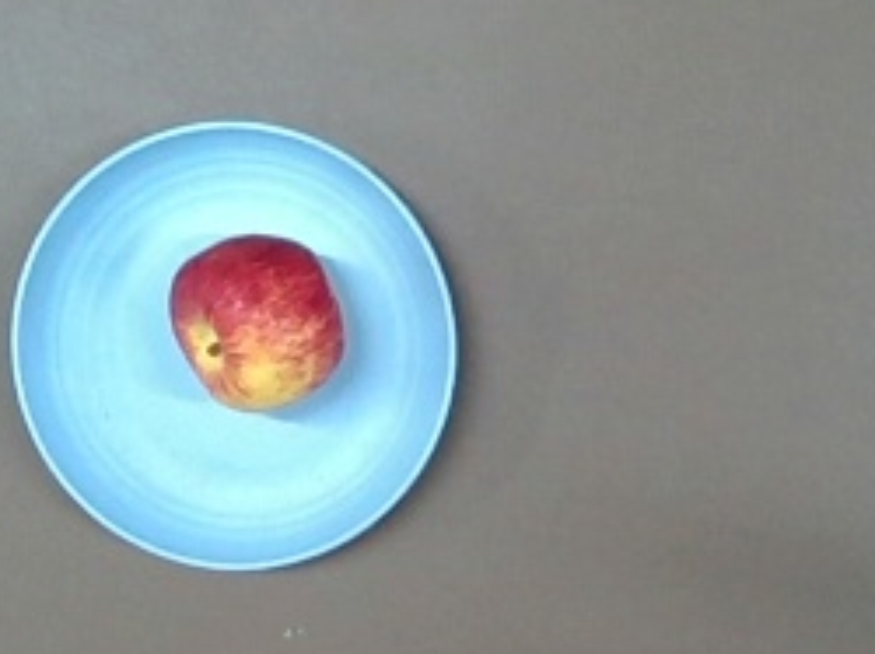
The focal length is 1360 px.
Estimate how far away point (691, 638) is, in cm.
64.2
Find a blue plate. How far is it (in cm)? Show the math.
Position in the image: (120, 438)
Edges: (12, 346), (456, 346)
Apparent size = 456 - 12 = 444 px
Real size ~ 20.0 cm
Distance = focal length * real size / apparent size = 1360 * 20.0 / 444 = 61.3 cm
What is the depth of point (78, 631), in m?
0.65
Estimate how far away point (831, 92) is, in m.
0.61
